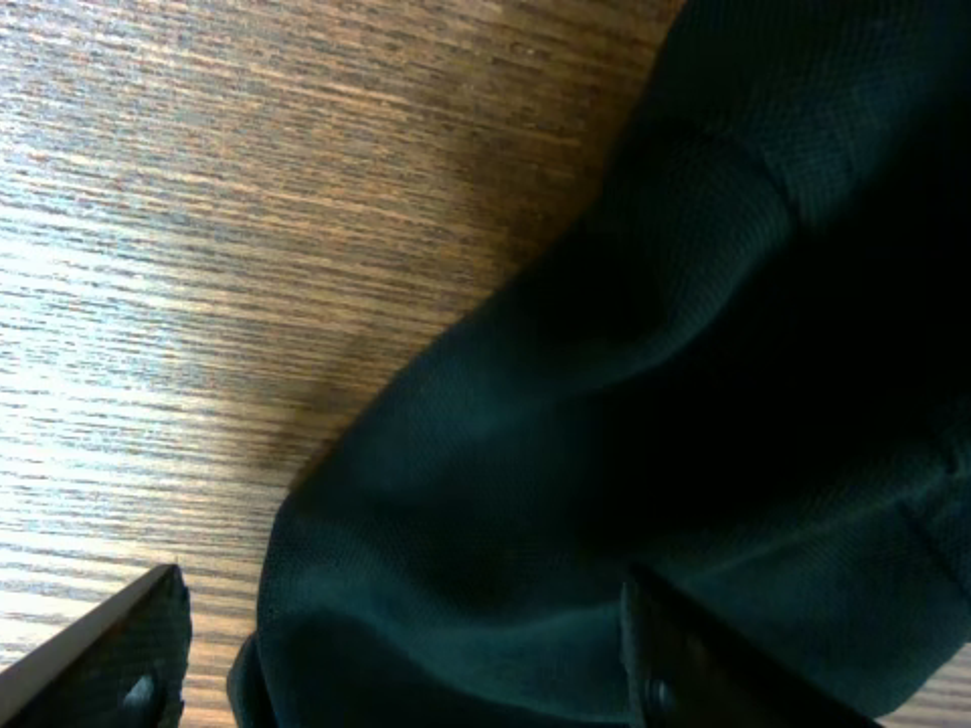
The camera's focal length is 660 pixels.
<question>Please tell me the depth of the dark fabric at (739, 403) as seen from the camera. (Unit: m) Round it. Digits only.</question>
<answer>0.10</answer>
<question>How far left/right must the TCP travel to sit in line with the dark fabric at (739, 403)? (Unit: m) Round it.</question>
<answer>0.05 to the right</answer>
<question>How far above or below the gripper's pointing line does the dark fabric at (739, 403) sit in the in-hand camera? (Unit: m) Round it.</question>
<answer>0.02 up</answer>
